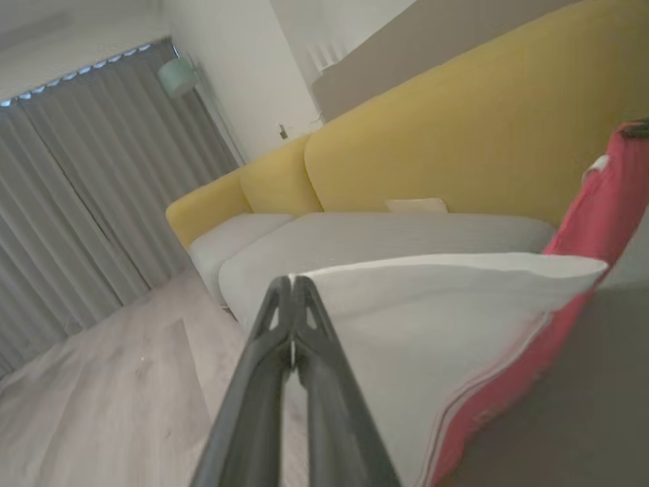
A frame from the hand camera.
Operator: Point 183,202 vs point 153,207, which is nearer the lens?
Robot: Point 183,202
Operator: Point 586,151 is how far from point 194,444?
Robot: 1.22 meters
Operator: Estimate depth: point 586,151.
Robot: 0.62 meters
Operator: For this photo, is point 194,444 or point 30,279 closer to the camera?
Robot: Point 194,444
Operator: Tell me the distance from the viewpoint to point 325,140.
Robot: 1.34 meters
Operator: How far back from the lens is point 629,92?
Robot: 0.57 meters
